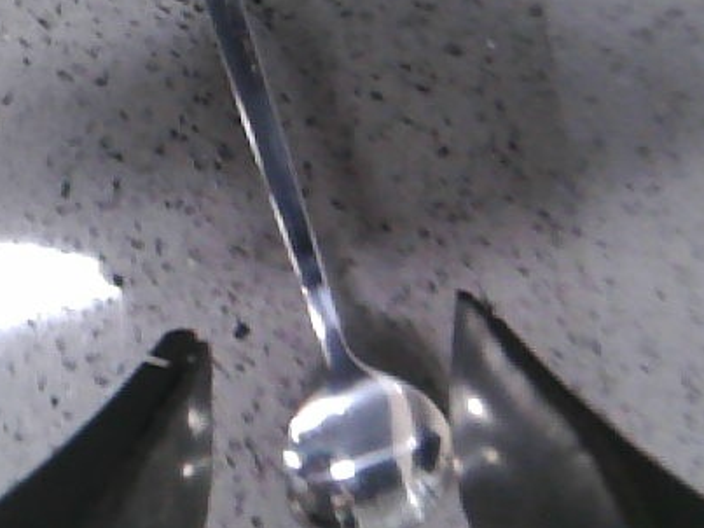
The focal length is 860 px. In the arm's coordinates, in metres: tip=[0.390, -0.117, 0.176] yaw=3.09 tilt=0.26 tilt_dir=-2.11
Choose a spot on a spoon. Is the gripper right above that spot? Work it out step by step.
Spoon: at (266, 133)
Where the gripper would land: (303, 271)
Error right in the image ~ -0.006 m
Error up in the image ~ 0.029 m
Image right, in the arm's axes = (cos(yaw), sin(yaw)) = (cos(3.09), sin(3.09)) = (-0.999, 0.052)
Image up, in the arm's axes = (-sin(yaw), cos(yaw)) = (-0.052, -0.999)
Move = error right * image right + error up * image up = -0.006 * (-0.999, 0.052) + 0.029 * (-0.052, -0.999) = (0.004, -0.029) m
Target = tip + move = (0.390, -0.117) + (0.004, -0.029) = (0.394, -0.146) m
Length of the move = sqrt(0.004**2 + (-0.029)**2) = 0.029 m
Lined up (within 0.02 m)? 0.029 >= 0.02, so no
